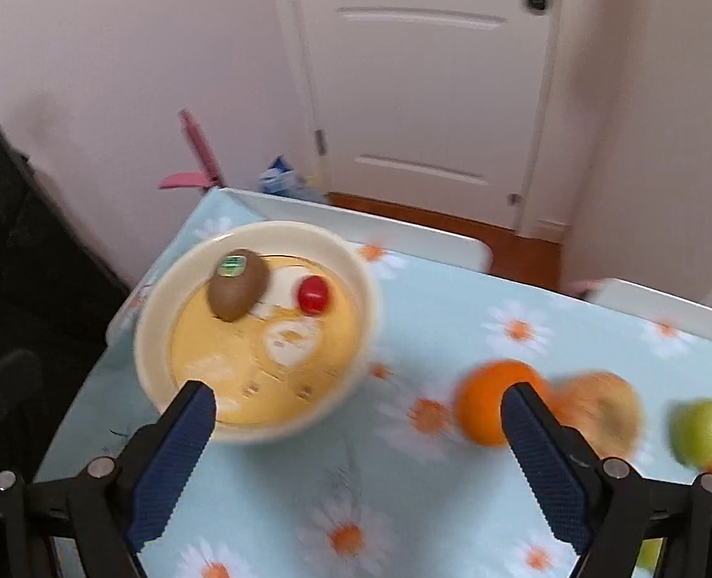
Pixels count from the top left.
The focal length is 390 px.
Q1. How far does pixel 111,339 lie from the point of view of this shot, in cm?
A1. ~28.2 centimeters

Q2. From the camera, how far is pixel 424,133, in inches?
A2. ~46.1 inches

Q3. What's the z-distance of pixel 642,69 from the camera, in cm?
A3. ~54.4 centimeters

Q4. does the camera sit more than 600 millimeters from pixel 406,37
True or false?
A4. True

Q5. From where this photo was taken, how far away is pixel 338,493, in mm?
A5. ~231 millimeters

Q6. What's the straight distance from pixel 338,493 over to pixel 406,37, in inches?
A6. ~43.6 inches

